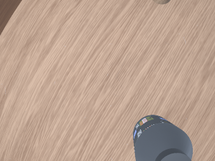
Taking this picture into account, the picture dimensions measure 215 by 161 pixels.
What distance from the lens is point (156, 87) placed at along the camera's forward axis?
0.27m

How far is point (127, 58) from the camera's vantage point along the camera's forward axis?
278 millimetres

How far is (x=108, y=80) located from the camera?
0.28 metres

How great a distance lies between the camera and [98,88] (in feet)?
0.92
